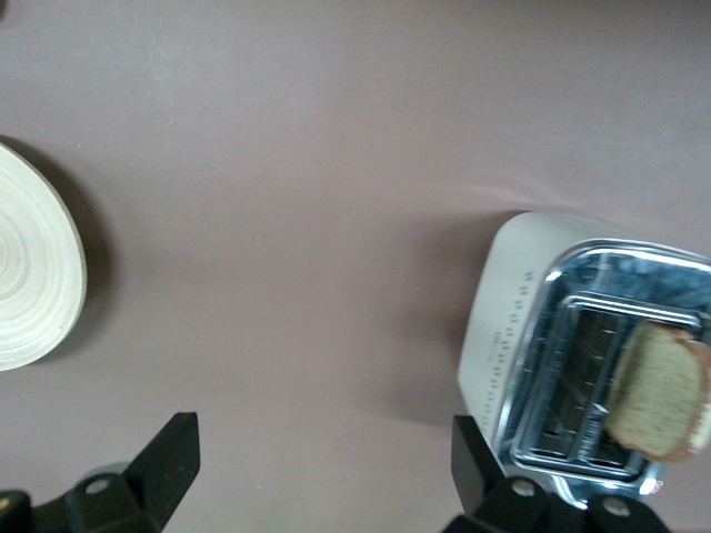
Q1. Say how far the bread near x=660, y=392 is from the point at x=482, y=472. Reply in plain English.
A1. They're about 30.4 cm apart.

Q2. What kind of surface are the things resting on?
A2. They are on a plain, smooth, greyish surface.

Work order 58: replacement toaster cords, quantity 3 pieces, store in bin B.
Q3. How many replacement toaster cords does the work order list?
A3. The work order lists 3 pieces.

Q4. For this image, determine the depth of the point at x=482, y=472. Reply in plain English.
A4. Estimated at 11.3 cm.

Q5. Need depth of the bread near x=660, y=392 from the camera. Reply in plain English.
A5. Close to 33.4 cm.

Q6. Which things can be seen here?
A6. A toaster, a slice of bread, a round off-white ringed object and black gripper fingers.

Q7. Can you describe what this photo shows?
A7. A white and chrome toaster sits at the right, with a slice of bread resting on top of it. Part of a round, off-white object with a ringed surface shows at the left edge. Two black gripper fingers reach in from the bottom of the view.

